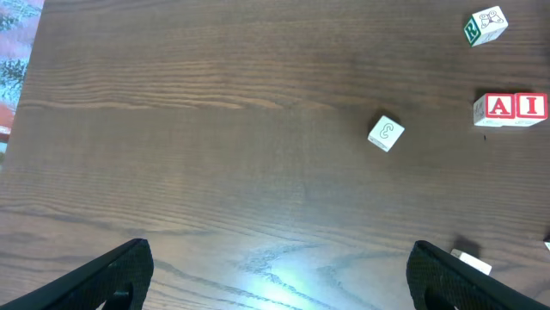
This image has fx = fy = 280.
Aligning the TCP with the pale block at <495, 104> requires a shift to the right.
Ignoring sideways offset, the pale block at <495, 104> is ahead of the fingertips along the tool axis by 24 cm.
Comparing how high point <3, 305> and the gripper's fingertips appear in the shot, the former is lower.
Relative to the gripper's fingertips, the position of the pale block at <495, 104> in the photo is higher.
